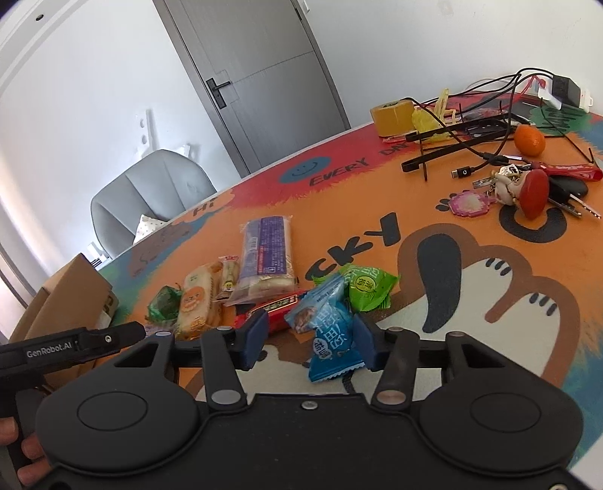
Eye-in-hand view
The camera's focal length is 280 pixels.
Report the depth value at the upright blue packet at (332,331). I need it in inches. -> I'd say 5.3 inches.
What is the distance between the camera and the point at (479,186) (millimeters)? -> 243 millimeters or so.
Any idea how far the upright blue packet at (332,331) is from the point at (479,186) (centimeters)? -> Approximately 22.0 centimeters.
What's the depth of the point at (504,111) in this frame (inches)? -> It's about 13.3 inches away.
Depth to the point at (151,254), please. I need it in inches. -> That's 18.4 inches.
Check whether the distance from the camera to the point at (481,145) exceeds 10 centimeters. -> Yes
